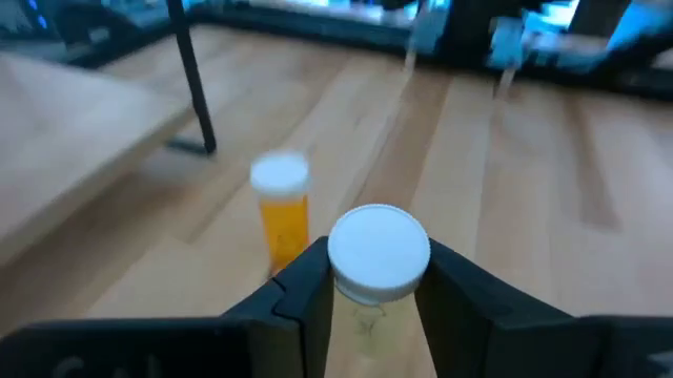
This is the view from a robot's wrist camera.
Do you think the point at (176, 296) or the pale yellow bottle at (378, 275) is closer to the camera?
pale yellow bottle at (378, 275)
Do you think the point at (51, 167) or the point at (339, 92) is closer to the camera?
point at (51, 167)
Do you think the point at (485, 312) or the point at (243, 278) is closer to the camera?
point at (485, 312)
